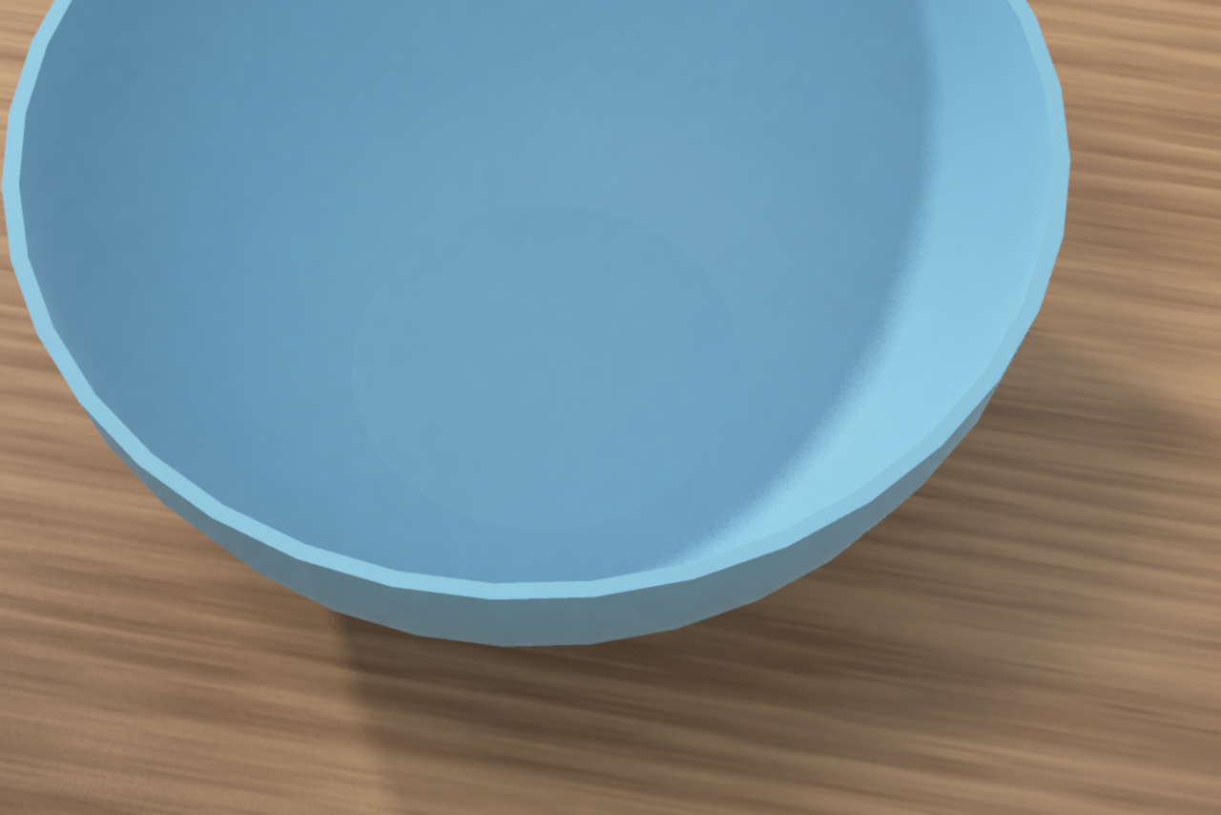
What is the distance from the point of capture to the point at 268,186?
0.64 m

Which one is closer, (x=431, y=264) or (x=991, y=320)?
(x=991, y=320)

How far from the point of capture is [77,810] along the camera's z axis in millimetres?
583

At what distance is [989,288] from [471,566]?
109 millimetres

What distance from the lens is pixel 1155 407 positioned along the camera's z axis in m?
0.63

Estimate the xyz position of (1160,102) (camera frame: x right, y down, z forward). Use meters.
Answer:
(0.115, -0.064, 0.670)

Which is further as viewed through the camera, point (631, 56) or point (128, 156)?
point (631, 56)

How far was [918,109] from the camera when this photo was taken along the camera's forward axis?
2.030 ft

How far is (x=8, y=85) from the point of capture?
0.68 m

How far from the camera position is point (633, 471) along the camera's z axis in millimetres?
617

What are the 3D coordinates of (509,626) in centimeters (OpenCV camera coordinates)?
(-1.7, 3.6, 53.1)

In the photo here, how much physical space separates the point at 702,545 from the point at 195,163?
125mm

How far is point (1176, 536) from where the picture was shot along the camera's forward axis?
0.61 metres

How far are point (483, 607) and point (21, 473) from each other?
0.14 meters

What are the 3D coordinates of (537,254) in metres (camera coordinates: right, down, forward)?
(-0.015, -0.031, 0.645)

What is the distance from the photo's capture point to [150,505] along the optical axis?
0.62m

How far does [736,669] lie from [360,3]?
0.16m

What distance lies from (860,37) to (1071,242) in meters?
0.06

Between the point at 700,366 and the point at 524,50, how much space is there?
0.253 feet

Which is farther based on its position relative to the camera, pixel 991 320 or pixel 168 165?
pixel 168 165

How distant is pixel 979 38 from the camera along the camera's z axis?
60.0 cm
